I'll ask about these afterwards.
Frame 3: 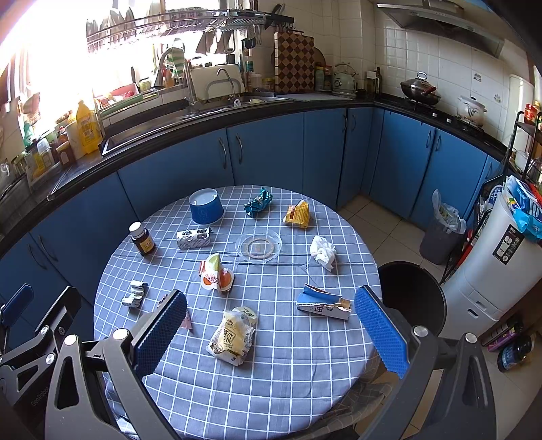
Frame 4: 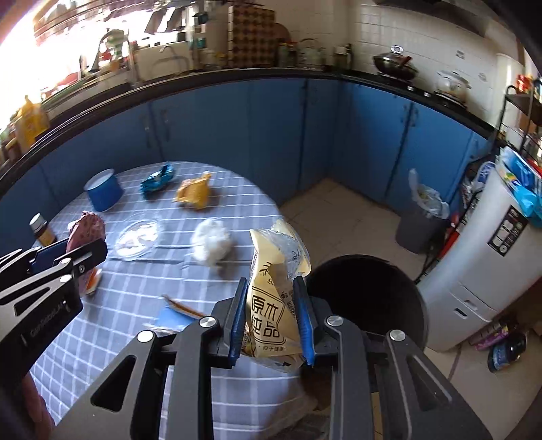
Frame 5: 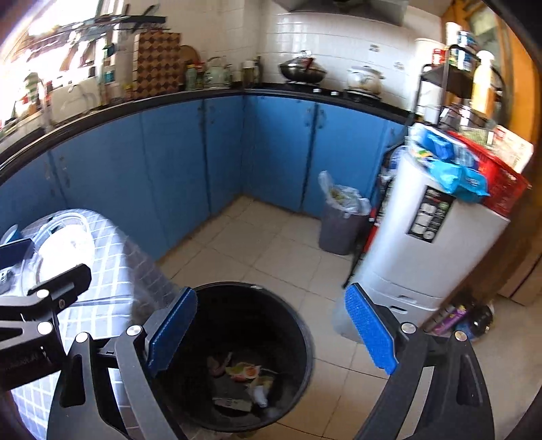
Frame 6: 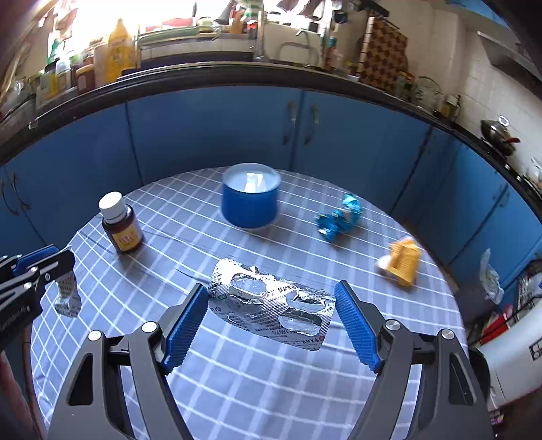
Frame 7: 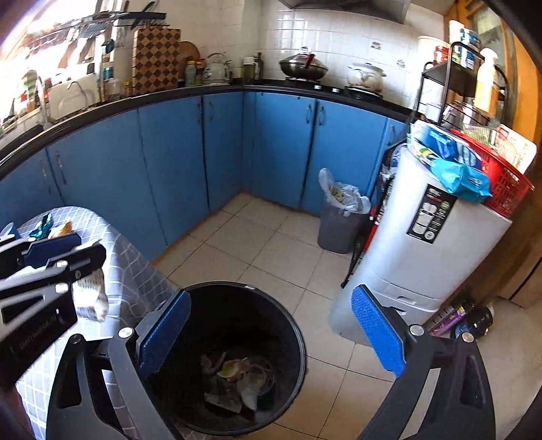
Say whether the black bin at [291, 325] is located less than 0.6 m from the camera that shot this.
yes
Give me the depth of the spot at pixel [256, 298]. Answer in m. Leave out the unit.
0.296
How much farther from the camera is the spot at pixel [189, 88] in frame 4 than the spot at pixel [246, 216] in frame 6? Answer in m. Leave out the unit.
0.254
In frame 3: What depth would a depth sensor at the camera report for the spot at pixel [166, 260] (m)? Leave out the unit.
0.396
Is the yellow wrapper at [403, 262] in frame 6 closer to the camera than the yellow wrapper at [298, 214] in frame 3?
yes
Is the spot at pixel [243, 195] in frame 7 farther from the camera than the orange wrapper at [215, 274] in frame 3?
yes
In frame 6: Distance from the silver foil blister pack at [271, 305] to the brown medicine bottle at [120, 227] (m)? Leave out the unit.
0.187
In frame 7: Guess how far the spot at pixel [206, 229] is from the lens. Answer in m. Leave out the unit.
1.195
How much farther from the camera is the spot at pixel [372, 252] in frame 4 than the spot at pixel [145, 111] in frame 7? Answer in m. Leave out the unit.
0.423
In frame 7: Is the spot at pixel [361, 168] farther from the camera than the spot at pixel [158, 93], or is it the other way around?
spot at pixel [361, 168]
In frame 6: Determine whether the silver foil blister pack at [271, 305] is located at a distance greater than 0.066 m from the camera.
yes
